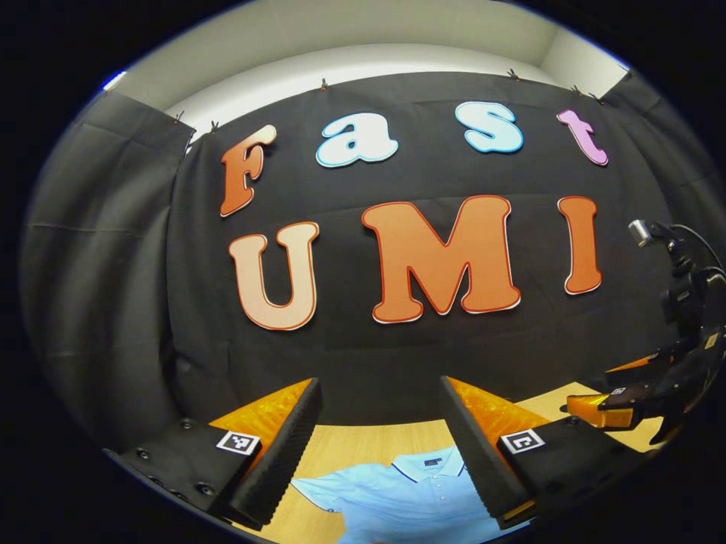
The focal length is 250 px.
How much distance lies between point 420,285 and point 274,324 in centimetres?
41.3

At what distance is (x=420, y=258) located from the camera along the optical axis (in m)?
0.553

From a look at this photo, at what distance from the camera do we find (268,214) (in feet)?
2.180

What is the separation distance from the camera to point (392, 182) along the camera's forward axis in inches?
23.34

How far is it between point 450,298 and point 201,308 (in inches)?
30.54

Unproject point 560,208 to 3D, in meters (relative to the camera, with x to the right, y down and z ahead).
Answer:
(0.545, -0.209, 0.486)

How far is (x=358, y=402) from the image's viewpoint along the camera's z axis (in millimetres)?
590

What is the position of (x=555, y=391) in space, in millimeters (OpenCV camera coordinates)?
(632, 453, 512)

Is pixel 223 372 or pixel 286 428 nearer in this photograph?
pixel 286 428

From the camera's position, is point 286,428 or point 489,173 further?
point 489,173

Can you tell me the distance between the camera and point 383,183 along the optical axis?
0.597 m

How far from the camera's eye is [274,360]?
0.627m

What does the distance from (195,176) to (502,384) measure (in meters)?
1.415

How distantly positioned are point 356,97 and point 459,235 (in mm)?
699

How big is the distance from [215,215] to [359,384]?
79.8 cm

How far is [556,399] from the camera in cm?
46.7

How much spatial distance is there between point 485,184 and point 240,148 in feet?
2.870

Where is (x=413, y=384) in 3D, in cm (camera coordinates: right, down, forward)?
(13.0, 33.8, 56.7)

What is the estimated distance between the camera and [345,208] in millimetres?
605

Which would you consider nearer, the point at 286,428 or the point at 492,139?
the point at 286,428

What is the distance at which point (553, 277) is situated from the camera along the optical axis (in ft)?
1.578
